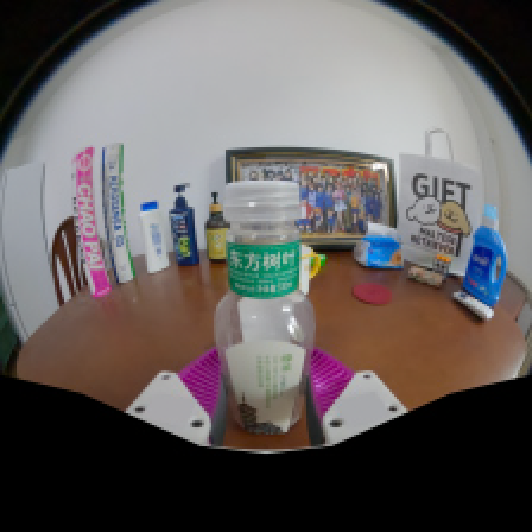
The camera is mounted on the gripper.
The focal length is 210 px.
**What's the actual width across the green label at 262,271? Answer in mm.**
Maybe 33 mm.

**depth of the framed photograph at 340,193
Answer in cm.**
It's roughly 63.8 cm from the lens.

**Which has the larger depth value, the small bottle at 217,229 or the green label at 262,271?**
The small bottle is more distant.

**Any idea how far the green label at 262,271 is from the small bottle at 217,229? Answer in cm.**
Around 49.3 cm, point to point.

